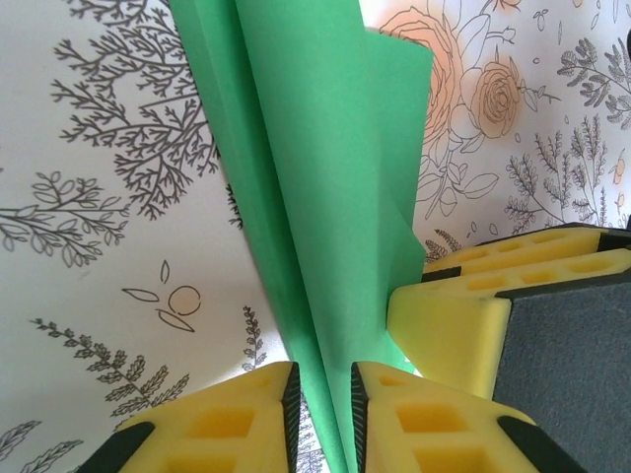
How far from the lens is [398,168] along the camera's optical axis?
0.12m

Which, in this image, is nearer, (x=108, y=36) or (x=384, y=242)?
(x=108, y=36)

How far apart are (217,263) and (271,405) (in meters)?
0.04

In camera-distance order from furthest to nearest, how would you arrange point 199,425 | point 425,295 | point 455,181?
point 455,181 → point 425,295 → point 199,425

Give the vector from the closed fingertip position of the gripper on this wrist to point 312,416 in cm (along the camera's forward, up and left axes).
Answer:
(2.3, -2.0, 0.4)

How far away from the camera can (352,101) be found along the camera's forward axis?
0.270ft

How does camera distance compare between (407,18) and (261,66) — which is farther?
(407,18)

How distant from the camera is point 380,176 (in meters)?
0.10

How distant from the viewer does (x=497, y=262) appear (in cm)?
11.7

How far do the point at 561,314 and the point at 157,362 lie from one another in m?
0.09

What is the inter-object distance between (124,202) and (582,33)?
190mm

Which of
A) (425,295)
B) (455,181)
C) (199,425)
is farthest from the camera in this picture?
(455,181)

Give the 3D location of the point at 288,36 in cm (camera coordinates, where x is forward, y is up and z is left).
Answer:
(7.4, 3.9, 0.6)

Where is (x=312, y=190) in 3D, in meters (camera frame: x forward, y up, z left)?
(0.087, 0.010, 0.002)

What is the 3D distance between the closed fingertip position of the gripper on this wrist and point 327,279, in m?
0.02

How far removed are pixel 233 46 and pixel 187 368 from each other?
0.07 metres

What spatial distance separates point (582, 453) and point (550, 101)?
0.432 feet

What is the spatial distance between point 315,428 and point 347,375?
0.082 ft

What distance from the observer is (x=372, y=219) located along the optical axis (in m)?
0.10

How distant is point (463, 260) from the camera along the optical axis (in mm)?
130

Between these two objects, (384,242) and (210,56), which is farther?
(384,242)

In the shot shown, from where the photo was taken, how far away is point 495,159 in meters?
0.14

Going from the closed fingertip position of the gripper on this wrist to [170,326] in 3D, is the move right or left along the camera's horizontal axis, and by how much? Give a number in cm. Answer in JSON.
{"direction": "left", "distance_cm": 3.6}

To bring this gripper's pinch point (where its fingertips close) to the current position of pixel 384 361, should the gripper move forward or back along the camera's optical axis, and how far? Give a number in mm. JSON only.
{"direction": "forward", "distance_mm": 24}

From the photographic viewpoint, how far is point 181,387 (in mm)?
93

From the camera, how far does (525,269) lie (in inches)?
3.87

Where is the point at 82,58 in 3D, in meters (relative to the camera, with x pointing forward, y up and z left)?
(0.070, 0.033, 0.044)
